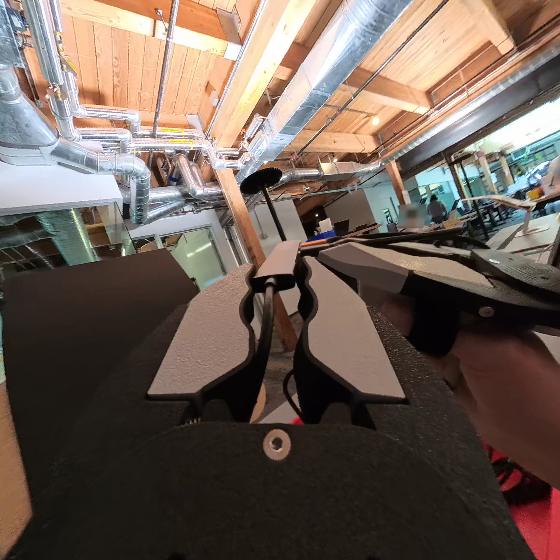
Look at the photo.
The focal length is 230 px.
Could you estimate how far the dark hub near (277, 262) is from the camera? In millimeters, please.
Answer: 131 mm
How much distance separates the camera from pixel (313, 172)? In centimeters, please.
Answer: 475.2 cm
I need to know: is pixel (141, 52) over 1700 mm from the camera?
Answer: yes
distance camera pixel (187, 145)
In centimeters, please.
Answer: 272.5 cm
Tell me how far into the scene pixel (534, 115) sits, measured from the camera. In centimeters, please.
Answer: 459.1 cm
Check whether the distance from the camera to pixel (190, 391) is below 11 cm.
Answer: yes
